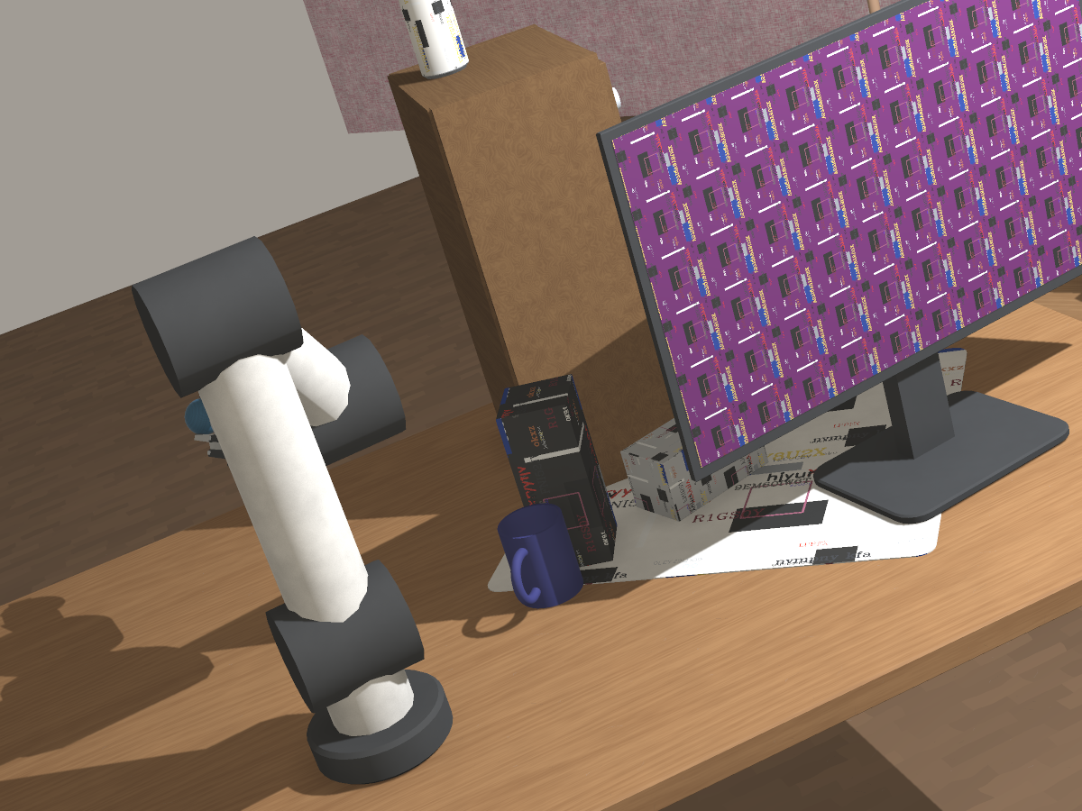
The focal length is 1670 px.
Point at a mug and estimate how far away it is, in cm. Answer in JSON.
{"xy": [540, 556], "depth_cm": 162.2}
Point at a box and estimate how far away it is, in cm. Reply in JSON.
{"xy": [558, 462], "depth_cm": 165.0}
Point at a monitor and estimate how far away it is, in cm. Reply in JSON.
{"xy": [860, 238], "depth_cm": 157.4}
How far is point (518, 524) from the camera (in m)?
1.674
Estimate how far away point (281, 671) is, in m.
1.682
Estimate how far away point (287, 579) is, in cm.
141.4
